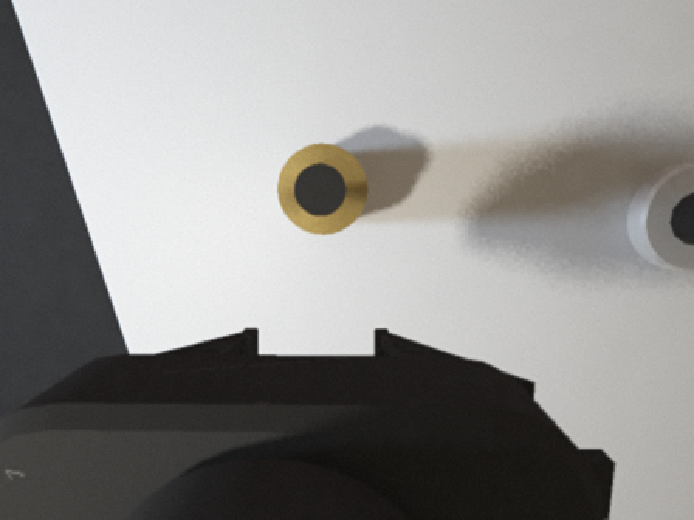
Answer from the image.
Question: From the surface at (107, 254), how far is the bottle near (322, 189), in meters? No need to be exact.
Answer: ~0.24 m.

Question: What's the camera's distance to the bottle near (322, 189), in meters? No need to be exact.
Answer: ~0.26 m.

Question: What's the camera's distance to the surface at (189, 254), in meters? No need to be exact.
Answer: ~0.39 m.

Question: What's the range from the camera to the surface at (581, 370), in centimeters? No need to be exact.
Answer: ~42 cm.

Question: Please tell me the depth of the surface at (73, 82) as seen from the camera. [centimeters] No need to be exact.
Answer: ~37 cm.

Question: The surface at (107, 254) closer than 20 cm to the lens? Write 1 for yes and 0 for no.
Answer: 0

